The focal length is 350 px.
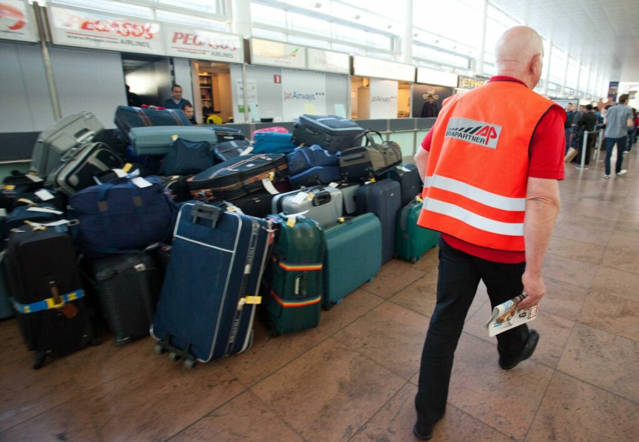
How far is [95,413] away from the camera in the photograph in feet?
5.40

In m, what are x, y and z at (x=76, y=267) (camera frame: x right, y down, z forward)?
(-1.39, 0.26, 2.01)

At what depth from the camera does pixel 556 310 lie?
2.51 m

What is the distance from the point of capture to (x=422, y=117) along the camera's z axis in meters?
11.3

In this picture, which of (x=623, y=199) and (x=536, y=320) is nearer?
(x=536, y=320)

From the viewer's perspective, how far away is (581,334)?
2.22m

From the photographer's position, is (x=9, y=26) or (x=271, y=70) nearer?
(x=9, y=26)

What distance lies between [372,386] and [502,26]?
2065 centimetres

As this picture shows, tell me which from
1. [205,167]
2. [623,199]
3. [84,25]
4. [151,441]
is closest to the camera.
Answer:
[151,441]

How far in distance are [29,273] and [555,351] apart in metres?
2.98

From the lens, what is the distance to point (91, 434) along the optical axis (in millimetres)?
1537

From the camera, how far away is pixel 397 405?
1678 mm

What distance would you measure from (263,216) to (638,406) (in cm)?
245

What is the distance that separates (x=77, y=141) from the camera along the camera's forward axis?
3.12m

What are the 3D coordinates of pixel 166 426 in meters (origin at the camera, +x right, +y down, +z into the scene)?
(-0.68, 0.92, 1.58)

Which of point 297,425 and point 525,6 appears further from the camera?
point 525,6

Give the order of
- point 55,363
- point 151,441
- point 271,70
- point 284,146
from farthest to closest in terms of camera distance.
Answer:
point 271,70, point 284,146, point 55,363, point 151,441

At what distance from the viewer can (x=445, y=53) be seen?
15602 mm

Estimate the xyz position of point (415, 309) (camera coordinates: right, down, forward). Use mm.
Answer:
(692, 640, 2539)

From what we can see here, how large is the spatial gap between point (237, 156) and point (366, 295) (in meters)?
1.63

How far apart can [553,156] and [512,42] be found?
0.44m

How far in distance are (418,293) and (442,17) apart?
1484cm

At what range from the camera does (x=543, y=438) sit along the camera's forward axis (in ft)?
4.88
